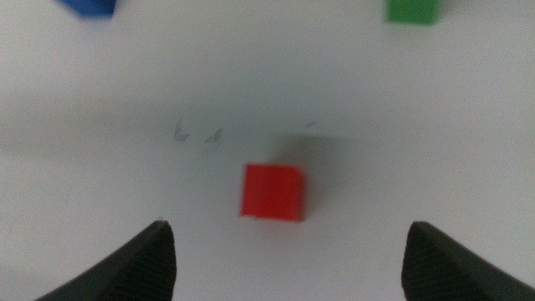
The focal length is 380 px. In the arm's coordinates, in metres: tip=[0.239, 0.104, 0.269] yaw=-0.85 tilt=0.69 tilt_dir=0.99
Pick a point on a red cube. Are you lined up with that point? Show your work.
Red cube: pixel (272, 192)
Spot straight below the gripper: (334, 267)
Error right in the picture ≈ -0.047 m
Error up in the picture ≈ 0.062 m
Picture right, in the arm's axes = (cos(yaw), sin(yaw)) = (cos(-0.85), sin(-0.85)) = (0.660, -0.751)
Picture up, in the arm's axes = (-sin(yaw), cos(yaw)) = (0.751, 0.660)
Move = error right · picture right + error up · picture up = -0.047 · (0.660, -0.751) + 0.062 · (0.751, 0.660) = (0.016, 0.076) m
New position = tip + move = (0.239, 0.104) + (0.016, 0.076) = (0.255, 0.180) m
Distance to move = √(0.016² + 0.076²) = 0.078 m
Lined up (within 0.02 m)? 0.078 ≥ 0.02, so no
